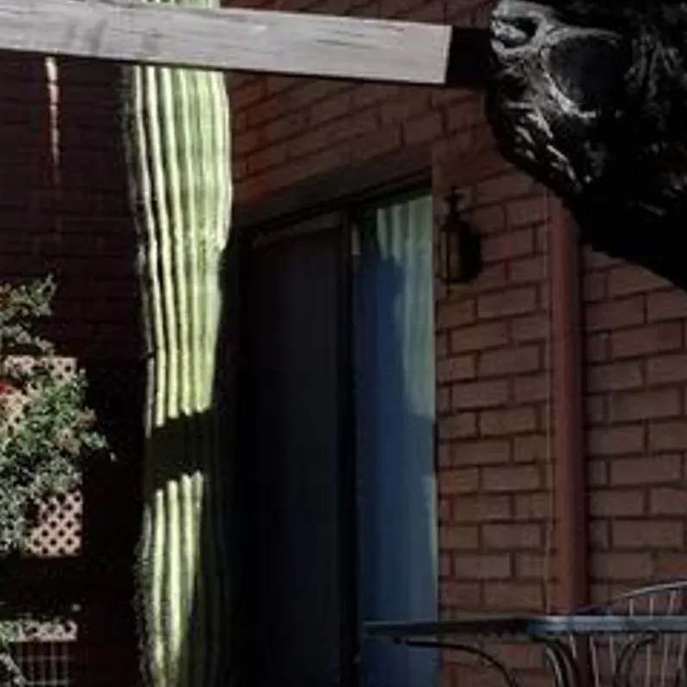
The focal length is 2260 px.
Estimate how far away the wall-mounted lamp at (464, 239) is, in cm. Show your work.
Edge pixels: (457, 191), (463, 287)
Real size ~ 34.4 cm
Size in pixels = sqrt((463 - 457)**2 + (287 - 191)**2) = 96 px
Distance = focal length * real size / size in pixels = 2260 * 34.4 / 96 = 809.8 cm
